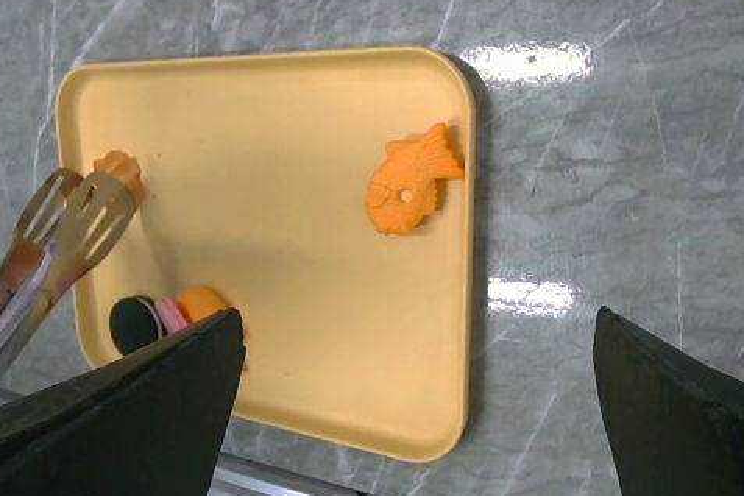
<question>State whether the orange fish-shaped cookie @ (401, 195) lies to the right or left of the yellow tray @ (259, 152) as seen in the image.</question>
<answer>right</answer>
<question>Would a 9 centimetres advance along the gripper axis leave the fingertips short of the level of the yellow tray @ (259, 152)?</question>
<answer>yes</answer>
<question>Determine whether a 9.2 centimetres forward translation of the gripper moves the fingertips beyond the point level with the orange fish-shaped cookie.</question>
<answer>no</answer>
